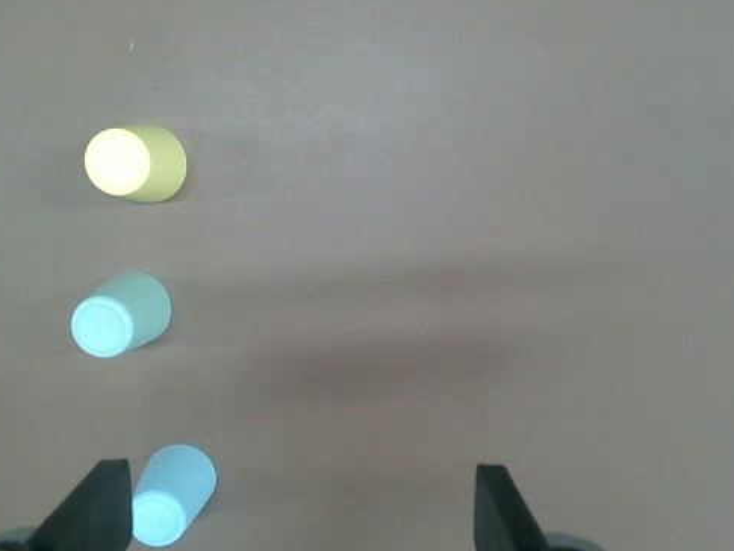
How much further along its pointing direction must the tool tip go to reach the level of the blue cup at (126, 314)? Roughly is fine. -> 0.35 m
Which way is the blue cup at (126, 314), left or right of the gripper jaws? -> Left
